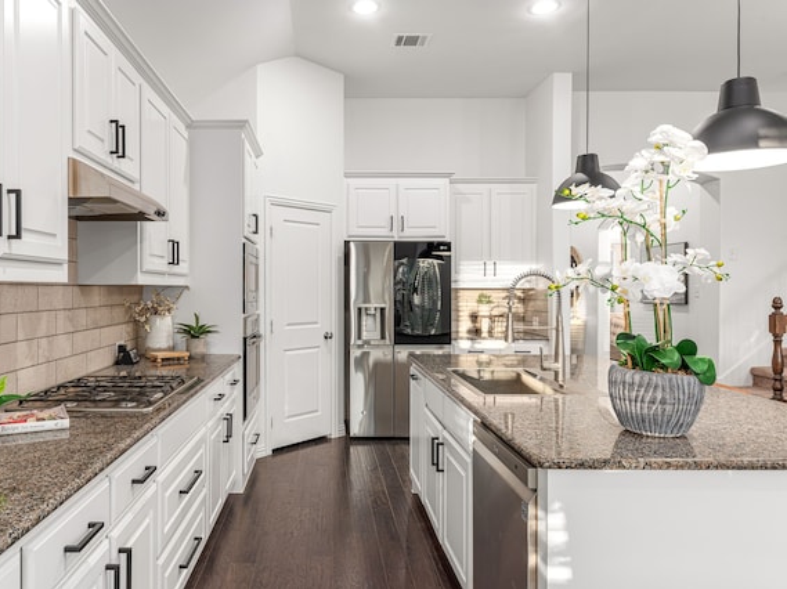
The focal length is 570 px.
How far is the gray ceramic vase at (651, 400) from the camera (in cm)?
161.2
